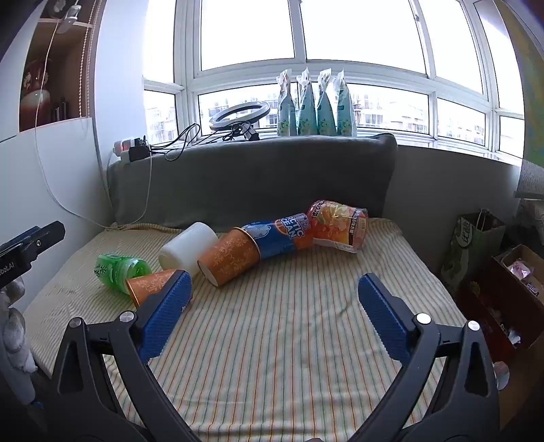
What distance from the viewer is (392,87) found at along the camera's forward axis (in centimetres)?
97.1

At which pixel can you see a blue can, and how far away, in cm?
(282,236), 35.1 cm

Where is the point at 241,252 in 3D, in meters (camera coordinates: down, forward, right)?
(0.056, 0.315, -0.047)

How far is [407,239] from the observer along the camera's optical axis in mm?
517

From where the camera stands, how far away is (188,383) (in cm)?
15.8

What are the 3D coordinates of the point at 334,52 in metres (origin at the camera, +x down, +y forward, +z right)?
(-1.004, 0.953, 0.376)

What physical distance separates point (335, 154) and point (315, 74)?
0.884 m

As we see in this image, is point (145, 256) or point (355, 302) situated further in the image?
point (145, 256)

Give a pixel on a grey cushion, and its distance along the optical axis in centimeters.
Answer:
(255, 180), 48.8 centimeters

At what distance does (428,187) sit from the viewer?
1.474 feet

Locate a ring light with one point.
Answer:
[239,115]

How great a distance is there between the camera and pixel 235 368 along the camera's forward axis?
0.594 ft

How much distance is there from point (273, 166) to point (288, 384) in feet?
1.384

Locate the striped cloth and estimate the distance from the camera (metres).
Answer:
(289,322), 0.239 metres

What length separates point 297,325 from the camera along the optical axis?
23.4 cm

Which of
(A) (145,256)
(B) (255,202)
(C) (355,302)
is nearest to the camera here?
(C) (355,302)

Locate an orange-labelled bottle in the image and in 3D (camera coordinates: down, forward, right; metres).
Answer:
[340, 225], at (0.016, 0.330, 0.109)

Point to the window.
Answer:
[340,30]

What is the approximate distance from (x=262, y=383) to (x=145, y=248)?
15.99 inches

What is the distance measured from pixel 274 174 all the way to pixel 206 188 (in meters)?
0.173

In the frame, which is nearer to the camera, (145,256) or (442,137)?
(145,256)

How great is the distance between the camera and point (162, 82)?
81.5 centimetres

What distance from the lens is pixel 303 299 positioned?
0.276 m
